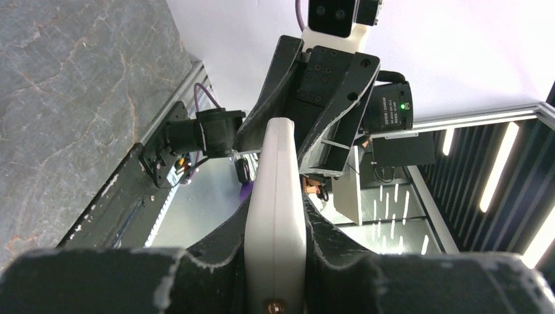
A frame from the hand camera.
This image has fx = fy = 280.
- Quick one: depth of the point at (463, 142)? Give it in cm.
- 343.9 cm.
- Camera distance of the point at (405, 150)? Give it in cm.
- 101.9 cm.
- Under 20 cm from the camera, the point at (290, 202)?
- Yep.
- Which one is less deep in the scene, the point at (490, 190) or the point at (392, 205)?
- The point at (490, 190).
- What distance is the point at (434, 80) from the camera at? Give it in cm.
- 77.5 cm.
